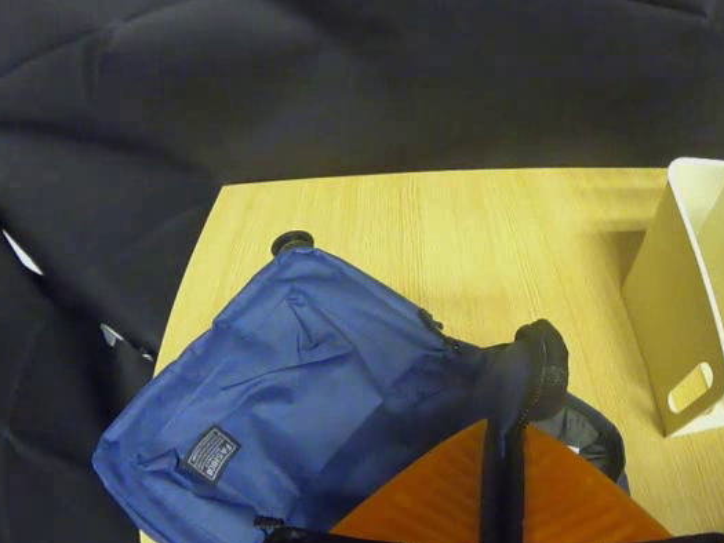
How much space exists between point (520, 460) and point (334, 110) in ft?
1.648

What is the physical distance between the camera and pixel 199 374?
1.095 ft

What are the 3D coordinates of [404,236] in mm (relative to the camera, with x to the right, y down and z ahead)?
(53, -50, 555)

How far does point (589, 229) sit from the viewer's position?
0.514 meters

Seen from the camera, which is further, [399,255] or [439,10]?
[399,255]

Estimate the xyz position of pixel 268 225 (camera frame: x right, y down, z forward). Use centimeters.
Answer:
(-13.4, -7.0, 60.7)

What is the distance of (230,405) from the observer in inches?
12.50

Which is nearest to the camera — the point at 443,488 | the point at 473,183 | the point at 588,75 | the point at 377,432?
the point at 443,488

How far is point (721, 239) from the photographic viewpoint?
1.122ft

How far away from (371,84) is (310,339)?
0.333 m

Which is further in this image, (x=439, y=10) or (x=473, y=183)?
(x=473, y=183)

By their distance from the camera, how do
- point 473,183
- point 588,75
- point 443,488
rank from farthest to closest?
point 473,183, point 588,75, point 443,488

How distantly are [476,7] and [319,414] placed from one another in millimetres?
447

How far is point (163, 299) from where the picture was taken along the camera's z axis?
74.6cm

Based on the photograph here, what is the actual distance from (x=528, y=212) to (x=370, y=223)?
21.2cm

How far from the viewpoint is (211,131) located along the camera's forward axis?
0.541m

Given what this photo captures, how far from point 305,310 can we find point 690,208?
400 mm

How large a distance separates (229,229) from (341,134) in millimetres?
218

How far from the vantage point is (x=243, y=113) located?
0.517 meters

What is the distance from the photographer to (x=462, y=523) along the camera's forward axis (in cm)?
8.5

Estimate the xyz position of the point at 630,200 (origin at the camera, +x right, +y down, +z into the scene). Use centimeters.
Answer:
(37.8, -11.6, 53.4)

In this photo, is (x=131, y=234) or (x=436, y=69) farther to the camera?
(x=131, y=234)

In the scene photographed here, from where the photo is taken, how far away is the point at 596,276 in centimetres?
46.7
